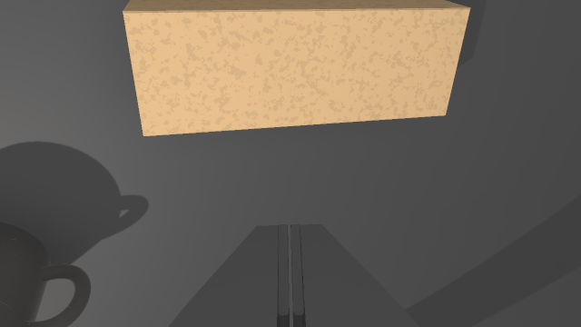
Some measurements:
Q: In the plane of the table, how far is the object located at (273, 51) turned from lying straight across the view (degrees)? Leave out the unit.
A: 2
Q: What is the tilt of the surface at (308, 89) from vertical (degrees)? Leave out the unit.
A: 90
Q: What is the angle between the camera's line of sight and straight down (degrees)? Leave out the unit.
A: 33
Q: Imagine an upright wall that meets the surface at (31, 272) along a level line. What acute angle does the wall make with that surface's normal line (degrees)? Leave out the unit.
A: 87
